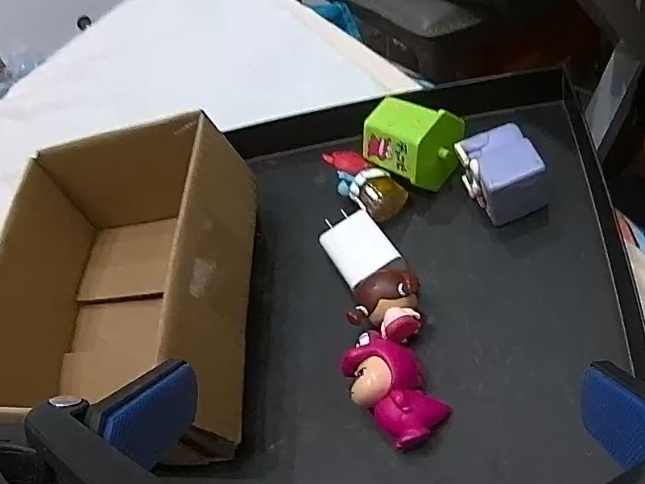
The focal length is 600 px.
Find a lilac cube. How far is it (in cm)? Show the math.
Location: (503, 172)
Edge pixels: (487, 129), (522, 218)
Size in pixels = √((522 - 487)² + (218 - 129)²) = 96 px
Actual size ≈ 5.8 cm
Distance = focal length · actual size / size in pixels = 600 · 5.8 / 96 = 36.2 cm
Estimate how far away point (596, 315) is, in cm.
32.2
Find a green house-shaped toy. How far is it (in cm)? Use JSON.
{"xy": [411, 144], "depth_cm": 36.2}
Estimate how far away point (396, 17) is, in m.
0.56
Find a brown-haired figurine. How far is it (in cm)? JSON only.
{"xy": [386, 305], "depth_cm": 33.0}
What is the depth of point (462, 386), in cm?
31.7
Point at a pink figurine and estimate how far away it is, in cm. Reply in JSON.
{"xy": [398, 402], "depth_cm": 29.1}
